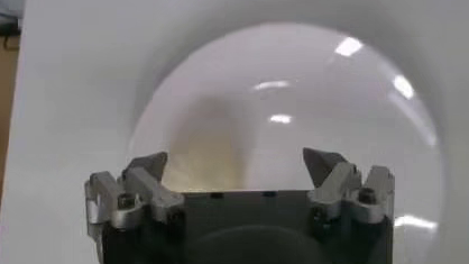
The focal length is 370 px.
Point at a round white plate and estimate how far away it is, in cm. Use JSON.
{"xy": [285, 88], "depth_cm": 37.9}
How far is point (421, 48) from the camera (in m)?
0.390
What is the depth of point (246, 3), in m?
0.385
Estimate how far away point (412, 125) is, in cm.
37.2
